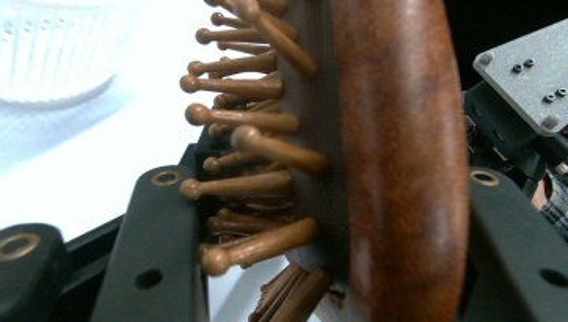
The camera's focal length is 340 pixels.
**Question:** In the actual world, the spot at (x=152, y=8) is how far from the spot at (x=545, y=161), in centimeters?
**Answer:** Looks like 36 cm.

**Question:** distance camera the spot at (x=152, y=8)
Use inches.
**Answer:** Close to 13 in.

